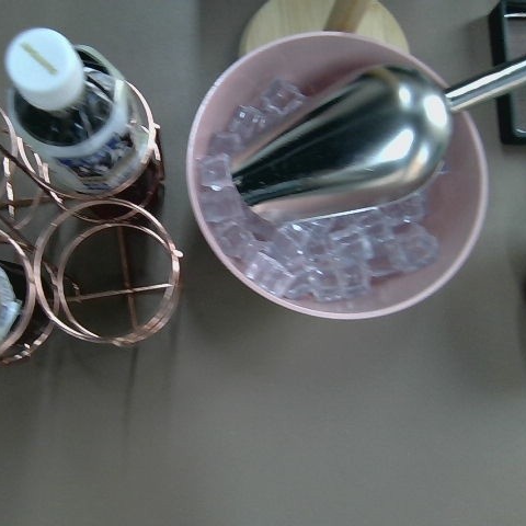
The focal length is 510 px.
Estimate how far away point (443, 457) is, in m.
0.399
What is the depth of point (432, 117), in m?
0.320
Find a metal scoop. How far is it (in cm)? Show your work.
Position in the image: (369, 139)
Edges: (252, 208), (481, 75)
Size in the image = sqrt((481 - 252)**2 + (208 - 75)**2) = 265 px
True size ~ 17.8 cm
Depth = focal length * true size / size in the image = 510 * 17.8 / 265 = 34.3 cm
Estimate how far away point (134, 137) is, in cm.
28.8
